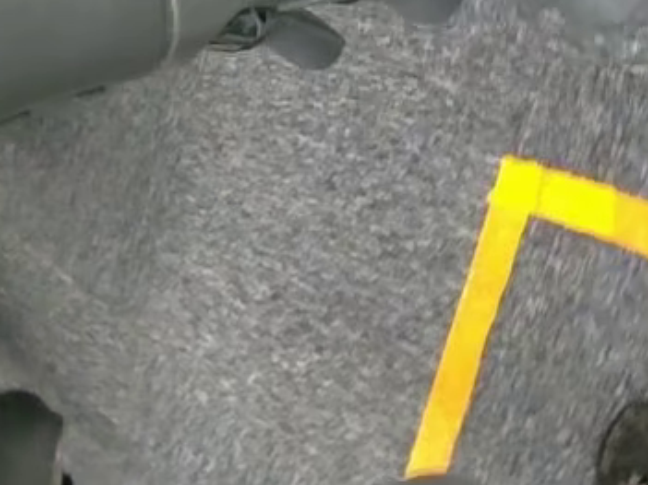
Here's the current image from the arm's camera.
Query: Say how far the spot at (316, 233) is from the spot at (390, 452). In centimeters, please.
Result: Roughly 20.1 centimeters in a straight line.
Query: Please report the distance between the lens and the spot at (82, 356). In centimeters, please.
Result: That's 100.2 centimeters.
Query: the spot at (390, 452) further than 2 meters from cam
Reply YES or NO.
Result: NO
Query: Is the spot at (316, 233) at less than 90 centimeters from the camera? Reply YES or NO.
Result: YES
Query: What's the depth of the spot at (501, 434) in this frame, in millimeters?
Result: Maybe 595 millimeters.
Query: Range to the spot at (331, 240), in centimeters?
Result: Its depth is about 71.4 centimeters.
